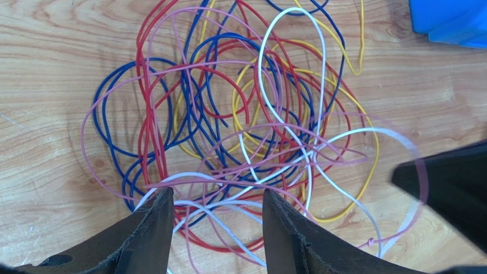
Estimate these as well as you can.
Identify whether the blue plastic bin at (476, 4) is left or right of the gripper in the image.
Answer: right
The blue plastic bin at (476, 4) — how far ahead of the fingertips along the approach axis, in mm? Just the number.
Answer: 175
